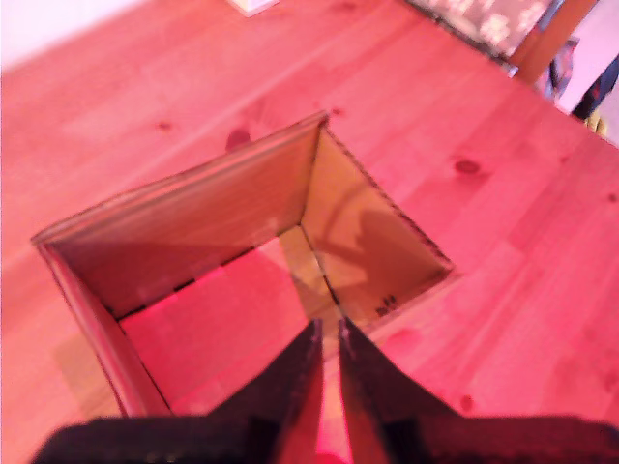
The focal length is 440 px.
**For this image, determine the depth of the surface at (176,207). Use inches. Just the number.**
8.6

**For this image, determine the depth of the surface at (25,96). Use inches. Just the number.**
16.5

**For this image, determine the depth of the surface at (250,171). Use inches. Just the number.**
9.0

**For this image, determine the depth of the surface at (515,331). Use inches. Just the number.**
14.7

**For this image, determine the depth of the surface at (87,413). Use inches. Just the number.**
12.0

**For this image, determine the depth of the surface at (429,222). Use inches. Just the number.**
16.2

